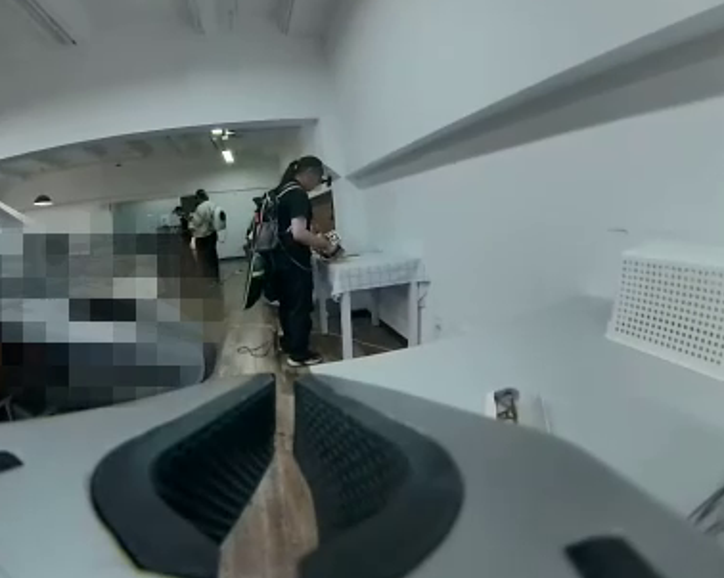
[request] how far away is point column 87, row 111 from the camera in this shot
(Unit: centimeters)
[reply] roughly 171.9 cm
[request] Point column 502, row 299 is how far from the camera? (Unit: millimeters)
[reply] roughly 1480 mm
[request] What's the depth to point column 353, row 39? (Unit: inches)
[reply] roughly 74.7 in
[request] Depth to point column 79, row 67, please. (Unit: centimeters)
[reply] roughly 149.6 cm
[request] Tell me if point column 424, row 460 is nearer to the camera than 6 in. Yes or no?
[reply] yes
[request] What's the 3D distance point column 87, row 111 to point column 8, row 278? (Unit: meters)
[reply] roughly 3.567 m
